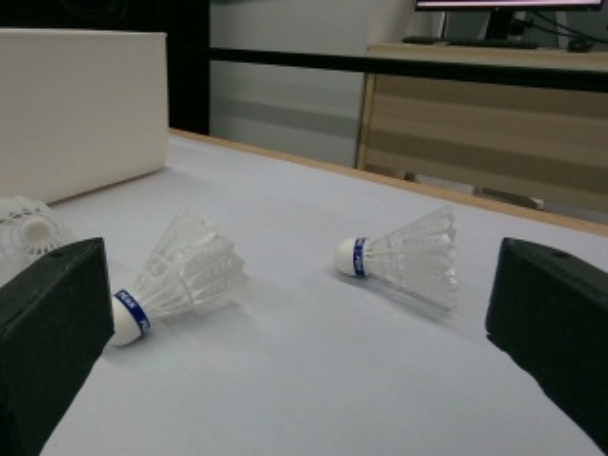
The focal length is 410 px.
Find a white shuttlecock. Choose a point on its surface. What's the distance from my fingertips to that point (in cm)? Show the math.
Where the fingertips would meet: pixel (294, 251), depth ≈ 11.2 cm
White shuttlecock: pixel (409, 257), depth ≈ 24.6 cm
Ahead = object depth - fingertip depth = 24.6 - 11.2 = 13.4 cm
Right of the fingertips ≈ 7.9 cm
Down from the fingertips ≈ 1.1 cm
Distance = √(ahead² + right² + down²) = √(13.4² + 7.9² + 1.1²) = 15.6 cm
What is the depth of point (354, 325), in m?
0.24
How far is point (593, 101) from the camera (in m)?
1.10
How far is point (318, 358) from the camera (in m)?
0.21
